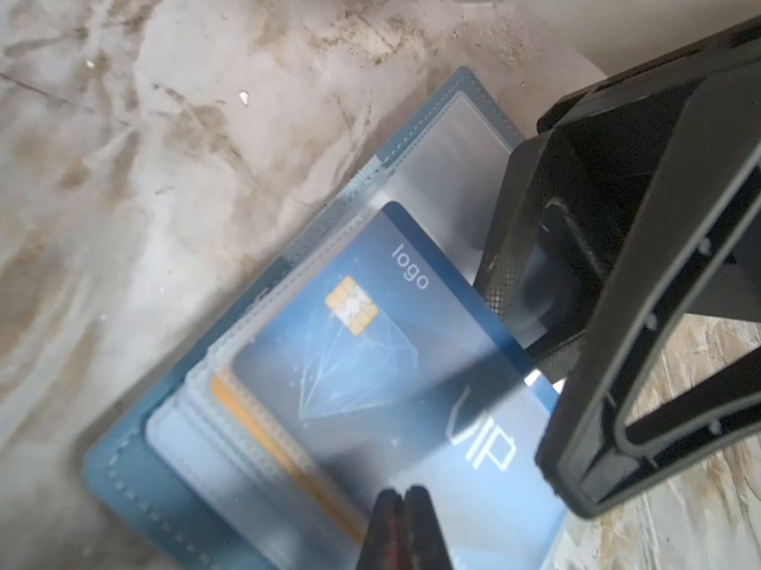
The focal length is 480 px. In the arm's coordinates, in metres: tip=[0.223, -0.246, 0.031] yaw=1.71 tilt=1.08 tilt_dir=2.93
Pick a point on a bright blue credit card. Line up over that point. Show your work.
Bright blue credit card: at (384, 368)
Spot straight below the gripper: (358, 515)
Offset right in the image ≈ -0.002 m
Offset up in the image ≈ 0.027 m
Image right, in the arm's axes = (cos(yaw), sin(yaw)) = (cos(1.71), sin(1.71)) = (-0.139, 0.990)
Image up, in the arm's axes = (-sin(yaw), cos(yaw)) = (-0.990, -0.139)
Move = offset right × image right + offset up × image up = -0.002 × (-0.139, 0.990) + 0.027 × (-0.990, -0.139) = (-0.026, -0.006) m
New position = tip + move = (0.223, -0.246) + (-0.026, -0.006) = (0.197, -0.252) m
Distance to move = √((-0.026)² + (-0.006)²) = 0.027 m
Lined up already (within 0.02 m)? 0.027 ≥ 0.02, so no
